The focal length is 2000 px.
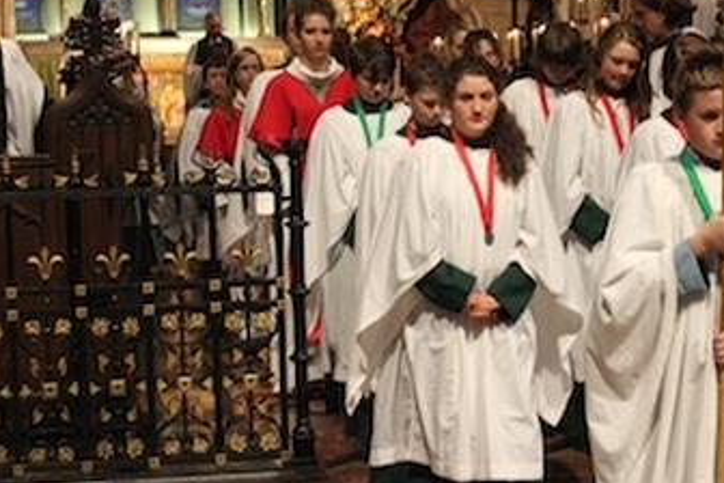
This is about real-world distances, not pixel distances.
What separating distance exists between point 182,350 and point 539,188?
163cm

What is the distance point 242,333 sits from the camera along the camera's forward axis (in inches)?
410

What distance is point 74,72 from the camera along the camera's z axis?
45.6 feet

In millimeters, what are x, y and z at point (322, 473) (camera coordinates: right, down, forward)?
(-154, 895, 7723)

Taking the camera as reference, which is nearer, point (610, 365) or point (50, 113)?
point (610, 365)

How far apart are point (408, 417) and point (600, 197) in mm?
1712

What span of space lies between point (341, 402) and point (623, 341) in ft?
13.9

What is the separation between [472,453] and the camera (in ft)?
21.6

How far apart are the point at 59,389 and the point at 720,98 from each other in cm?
366

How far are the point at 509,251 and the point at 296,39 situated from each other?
2.62 meters

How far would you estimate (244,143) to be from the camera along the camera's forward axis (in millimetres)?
9701

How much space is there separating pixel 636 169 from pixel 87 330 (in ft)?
10.0

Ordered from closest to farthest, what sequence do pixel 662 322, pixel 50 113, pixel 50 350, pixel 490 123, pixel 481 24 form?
pixel 662 322 < pixel 490 123 < pixel 50 350 < pixel 50 113 < pixel 481 24

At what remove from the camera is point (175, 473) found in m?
7.70

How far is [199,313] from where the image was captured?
775 centimetres

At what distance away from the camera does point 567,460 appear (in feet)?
26.2

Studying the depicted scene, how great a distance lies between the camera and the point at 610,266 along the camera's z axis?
510 cm

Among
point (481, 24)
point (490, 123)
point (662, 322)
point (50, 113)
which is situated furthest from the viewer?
point (481, 24)

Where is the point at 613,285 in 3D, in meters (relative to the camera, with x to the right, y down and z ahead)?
(0.64, 0.11, 5.08)

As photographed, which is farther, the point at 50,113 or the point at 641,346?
the point at 50,113

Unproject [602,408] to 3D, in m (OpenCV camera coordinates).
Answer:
(0.63, 0.44, 5.19)

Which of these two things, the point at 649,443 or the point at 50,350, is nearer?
the point at 649,443

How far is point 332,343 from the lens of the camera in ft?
28.1
